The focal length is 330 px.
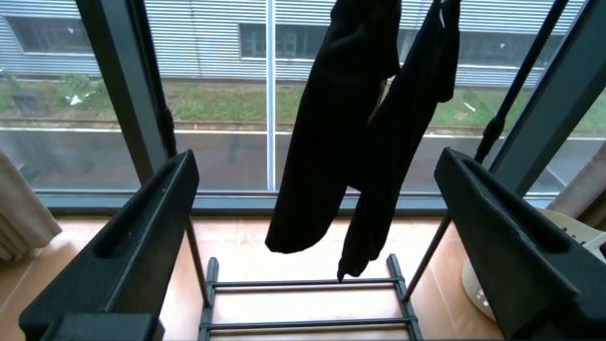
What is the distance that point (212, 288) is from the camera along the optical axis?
1.250 metres

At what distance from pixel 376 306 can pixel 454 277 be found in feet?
1.328

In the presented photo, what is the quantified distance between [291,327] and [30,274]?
3.458 feet

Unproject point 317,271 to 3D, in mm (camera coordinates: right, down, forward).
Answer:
(60, 422, 1350)

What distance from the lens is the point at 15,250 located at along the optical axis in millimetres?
1300

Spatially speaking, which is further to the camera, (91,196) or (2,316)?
(91,196)

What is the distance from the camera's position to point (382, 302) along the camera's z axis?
128.3cm

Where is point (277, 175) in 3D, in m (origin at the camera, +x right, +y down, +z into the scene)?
(-0.118, 0.024, 1.504)

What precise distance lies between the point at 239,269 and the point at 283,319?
0.892ft

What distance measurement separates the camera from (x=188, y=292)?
1256 millimetres

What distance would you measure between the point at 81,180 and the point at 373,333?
4.836 ft

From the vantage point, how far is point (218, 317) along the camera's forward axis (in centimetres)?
119.0

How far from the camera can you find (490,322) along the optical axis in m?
1.268

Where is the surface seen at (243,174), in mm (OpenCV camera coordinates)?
(-274, 20, 1496)

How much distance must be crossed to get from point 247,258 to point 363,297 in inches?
19.75

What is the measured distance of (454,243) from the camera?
61.44 inches

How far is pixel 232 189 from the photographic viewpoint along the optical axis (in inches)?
61.36

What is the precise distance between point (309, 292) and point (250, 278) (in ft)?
0.799

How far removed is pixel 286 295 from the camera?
1274 mm
